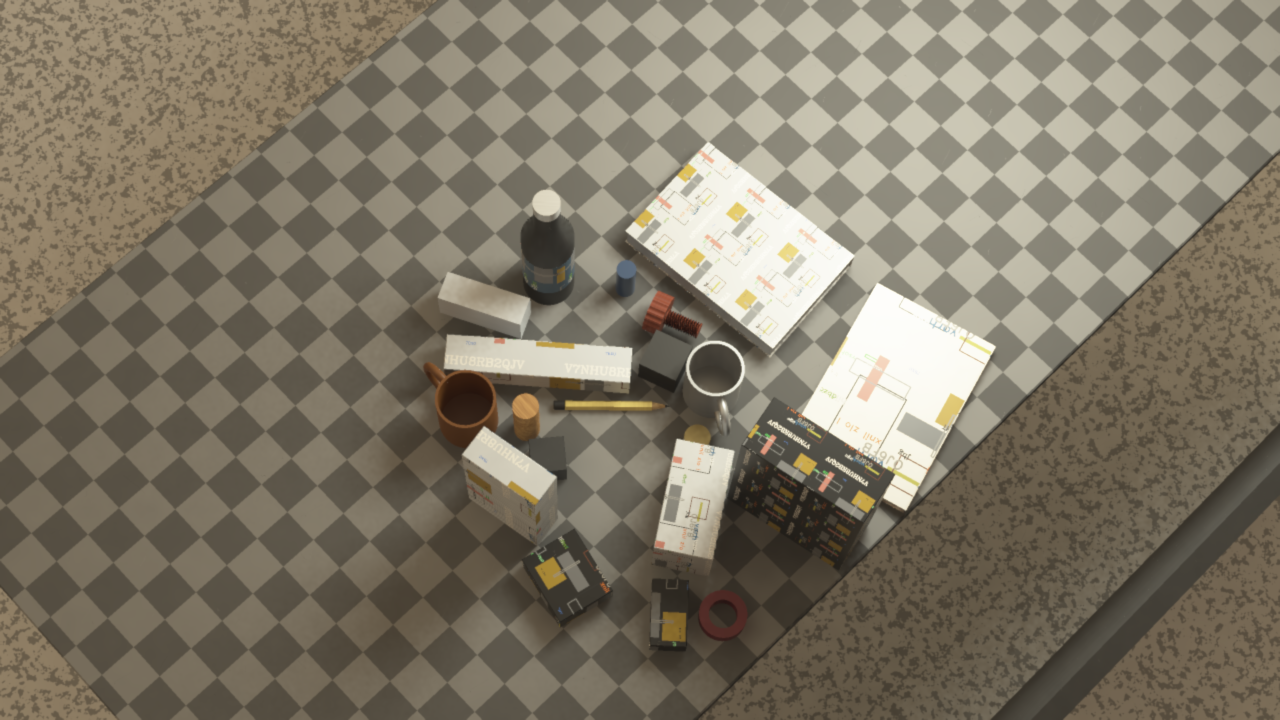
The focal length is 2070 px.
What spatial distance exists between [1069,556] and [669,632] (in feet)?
3.226

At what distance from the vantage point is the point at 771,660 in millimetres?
2973

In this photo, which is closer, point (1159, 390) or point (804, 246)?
point (804, 246)

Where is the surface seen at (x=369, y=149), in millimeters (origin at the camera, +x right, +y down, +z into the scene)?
(-323, -251, 2464)

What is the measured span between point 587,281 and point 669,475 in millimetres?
284

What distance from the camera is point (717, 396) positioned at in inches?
90.27

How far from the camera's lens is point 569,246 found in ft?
7.473

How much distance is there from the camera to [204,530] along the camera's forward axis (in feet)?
7.567

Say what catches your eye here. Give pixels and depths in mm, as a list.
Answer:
- book (739, 249): 2402 mm

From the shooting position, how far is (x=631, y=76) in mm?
2507

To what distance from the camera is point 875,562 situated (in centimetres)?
302.5

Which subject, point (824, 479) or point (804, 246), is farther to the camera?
point (804, 246)

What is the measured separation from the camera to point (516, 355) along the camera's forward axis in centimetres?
234.5

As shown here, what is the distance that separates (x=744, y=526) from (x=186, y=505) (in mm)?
626

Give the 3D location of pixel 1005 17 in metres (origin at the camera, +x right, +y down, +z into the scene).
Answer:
(0.451, -0.423, 2.549)

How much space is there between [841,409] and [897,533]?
2.370 ft

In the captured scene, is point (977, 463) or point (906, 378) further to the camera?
point (977, 463)

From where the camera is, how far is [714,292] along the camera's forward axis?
7.820 feet
